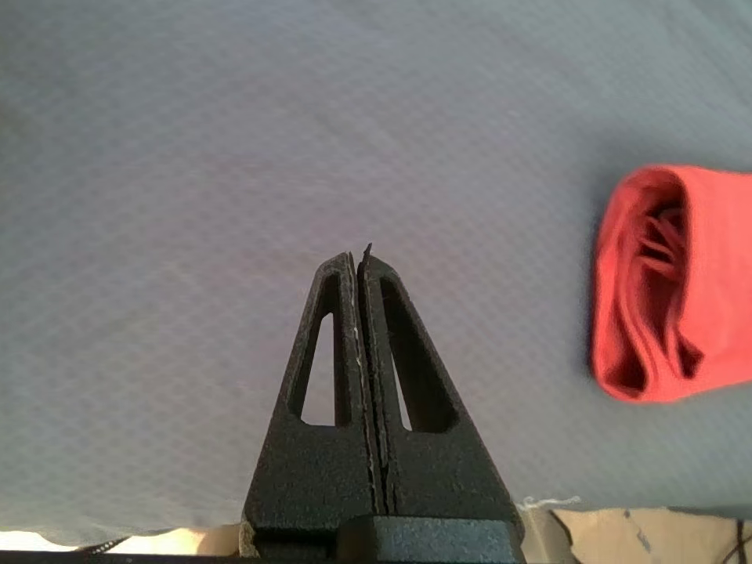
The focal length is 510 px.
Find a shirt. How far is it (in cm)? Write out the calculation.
Pixel: (692, 283)
Endpoints: (700, 168), (700, 392)
Span in pixels = 392 - 168 = 224 px
Real span ≈ 11.5 cm
Distance from the camera = focal length × real span / span in pixels = 510 × 11.5 / 224 = 26.2 cm
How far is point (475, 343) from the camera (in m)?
0.261
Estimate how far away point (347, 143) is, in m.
0.245
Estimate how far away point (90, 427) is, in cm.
21.6
